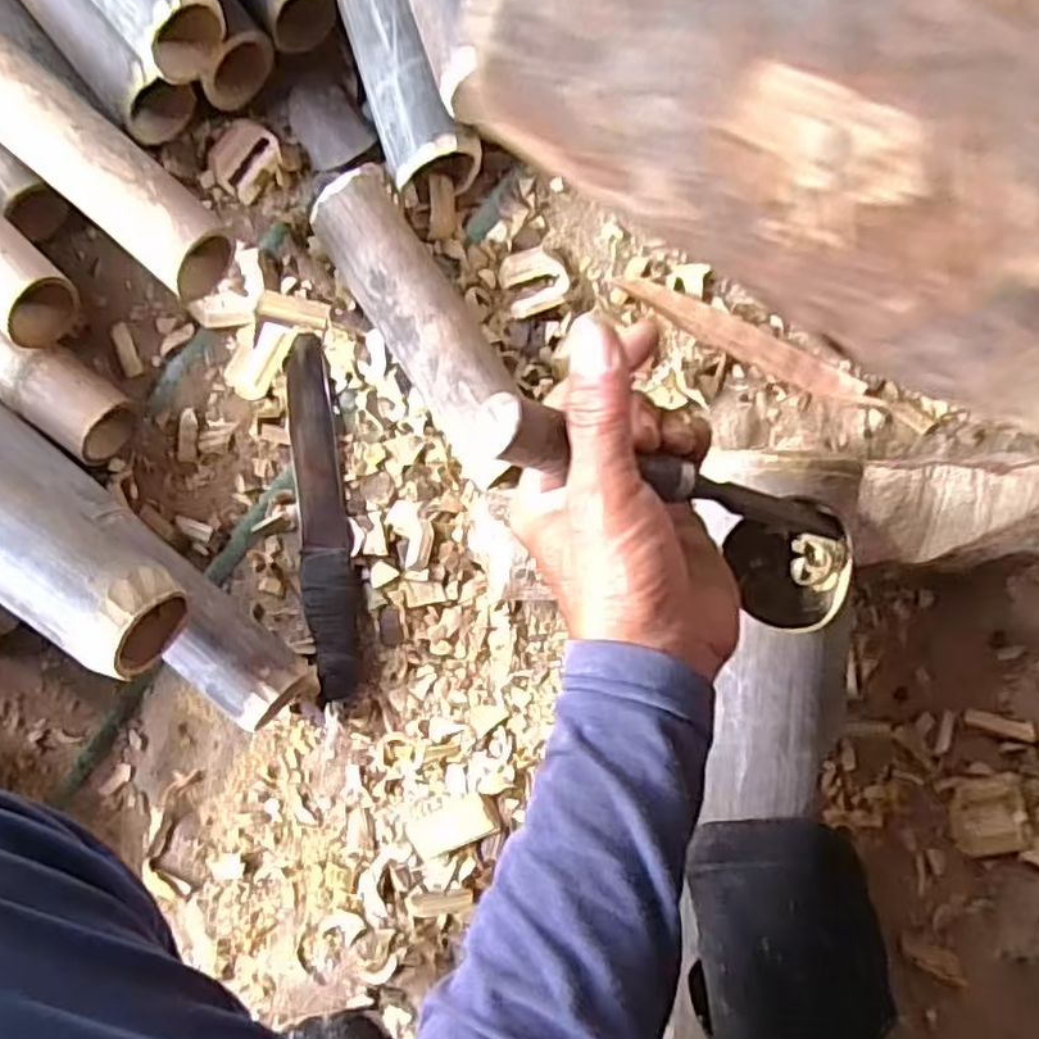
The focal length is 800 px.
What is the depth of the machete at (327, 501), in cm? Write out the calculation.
Edges: (301, 334), (343, 703)
Actual size ≈ 26.6 cm
Apparent size = √((343 - 301)² + (703 - 334)²) = 371 px
Depth = focal length × actual size / apparent size = 800 × 26.6 / 371 = 57.4 cm
